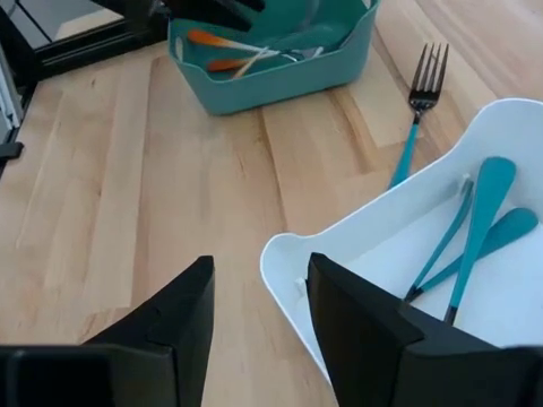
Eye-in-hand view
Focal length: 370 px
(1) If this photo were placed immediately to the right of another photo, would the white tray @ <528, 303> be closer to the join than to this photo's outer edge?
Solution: no
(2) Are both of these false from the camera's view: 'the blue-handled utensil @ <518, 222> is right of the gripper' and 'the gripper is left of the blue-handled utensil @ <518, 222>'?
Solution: no
